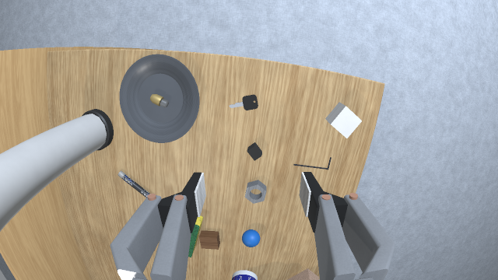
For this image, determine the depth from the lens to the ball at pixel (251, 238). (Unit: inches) Approx. 18.9 in
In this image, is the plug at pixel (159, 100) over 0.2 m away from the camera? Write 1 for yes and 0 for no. 1
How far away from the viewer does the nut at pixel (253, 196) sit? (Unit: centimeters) Approx. 47.7 cm
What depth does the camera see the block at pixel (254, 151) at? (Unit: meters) Approx. 0.432 m
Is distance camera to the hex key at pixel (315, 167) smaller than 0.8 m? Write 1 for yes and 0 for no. 1
